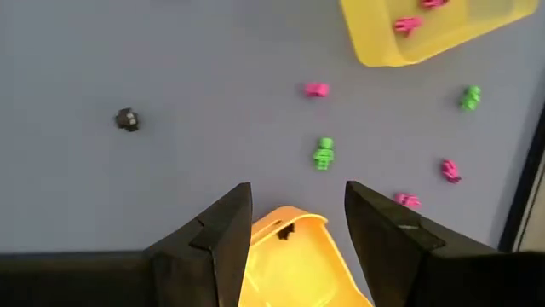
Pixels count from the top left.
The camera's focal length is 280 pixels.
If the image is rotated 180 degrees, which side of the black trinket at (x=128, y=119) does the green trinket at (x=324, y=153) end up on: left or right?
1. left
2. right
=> 1. left
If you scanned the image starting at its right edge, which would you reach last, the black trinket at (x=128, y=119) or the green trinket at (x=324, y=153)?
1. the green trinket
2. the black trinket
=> 2. the black trinket
